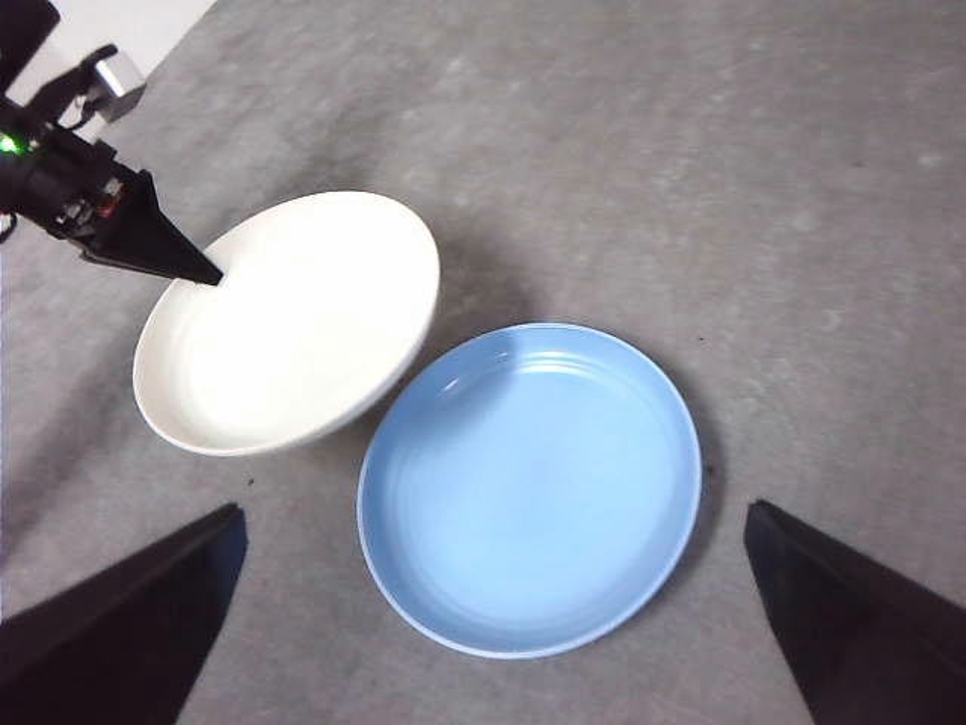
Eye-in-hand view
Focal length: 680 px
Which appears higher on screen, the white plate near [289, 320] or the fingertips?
The white plate near [289, 320].
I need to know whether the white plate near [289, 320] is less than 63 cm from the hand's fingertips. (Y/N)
Y.
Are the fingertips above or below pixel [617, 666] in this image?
Above.
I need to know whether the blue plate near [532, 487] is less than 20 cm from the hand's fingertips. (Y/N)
N.
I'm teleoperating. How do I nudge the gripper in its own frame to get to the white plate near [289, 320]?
13.6 cm to the left, 6.6 cm down, 32.3 cm forward.
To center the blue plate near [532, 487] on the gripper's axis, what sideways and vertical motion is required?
2.1 cm to the right, 14.0 cm down.
